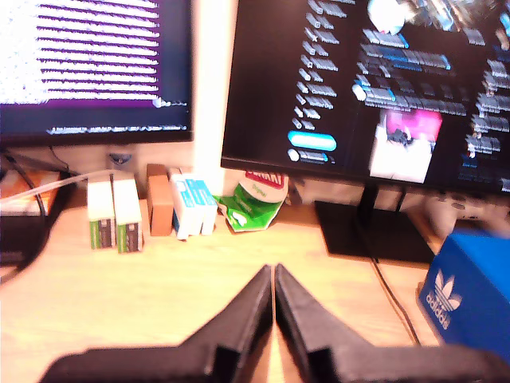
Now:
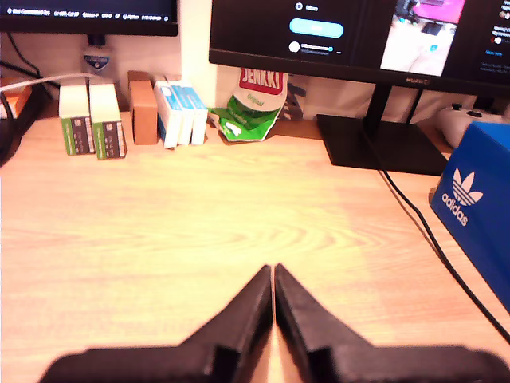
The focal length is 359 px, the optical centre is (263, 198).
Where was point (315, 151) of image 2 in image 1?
[313, 240]
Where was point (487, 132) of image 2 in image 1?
[462, 247]
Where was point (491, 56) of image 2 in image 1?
[467, 168]
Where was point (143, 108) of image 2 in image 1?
[161, 206]
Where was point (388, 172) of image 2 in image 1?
[379, 266]
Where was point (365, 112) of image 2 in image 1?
[359, 199]
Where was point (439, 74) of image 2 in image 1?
[421, 182]
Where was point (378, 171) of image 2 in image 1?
[370, 263]
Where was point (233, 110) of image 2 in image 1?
[238, 197]
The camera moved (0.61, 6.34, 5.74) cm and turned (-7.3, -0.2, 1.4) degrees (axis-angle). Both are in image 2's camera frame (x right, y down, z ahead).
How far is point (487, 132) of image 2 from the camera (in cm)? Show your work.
Match in image 1: (462, 247)
Lens distortion: small
Without the rotation = (462, 247) rotated by (7.3, 0.2, -1.4) degrees = (463, 196)
Parallax in y = 196 - 132 = 64 px
Pixels from centre = 196 - 198 = -2 px
Depth = (focal length * move down - pixels from centre * move ahead) / parallax = (359 * 6.34 - (-2) * 5.74) / 64 = (2276.06 - (-11.48)) / 64 = 2287.54 / 64 = 35.7 cm
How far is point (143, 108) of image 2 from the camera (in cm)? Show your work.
Match in image 1: (161, 206)
Lens distortion: small
Without the rotation = (161, 206) rotated by (7.3, 0.2, -1.4) degrees = (162, 163)
Parallax in y = 163 - 108 = 55 px
Pixels from centre = 163 - 198 = -35 px
Depth = (focal length * move down - pixels from centre * move ahead) / parallax = (359 * 6.34 - (-35) * 5.74) / 55 = (2276.06 - (-200.9)) / 55 = 2476.96 / 55 = 45.0 cm
